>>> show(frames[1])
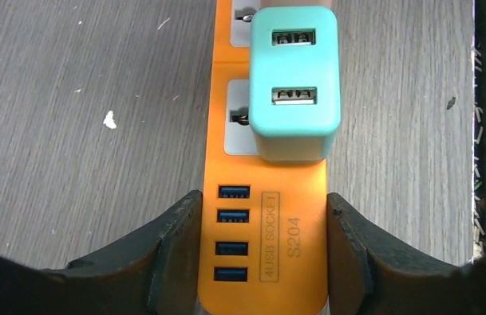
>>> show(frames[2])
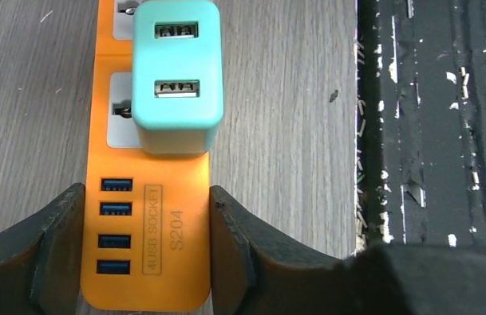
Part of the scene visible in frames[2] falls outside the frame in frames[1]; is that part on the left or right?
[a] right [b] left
a

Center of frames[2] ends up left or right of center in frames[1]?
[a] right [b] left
a

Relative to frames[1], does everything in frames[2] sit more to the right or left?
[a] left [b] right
a

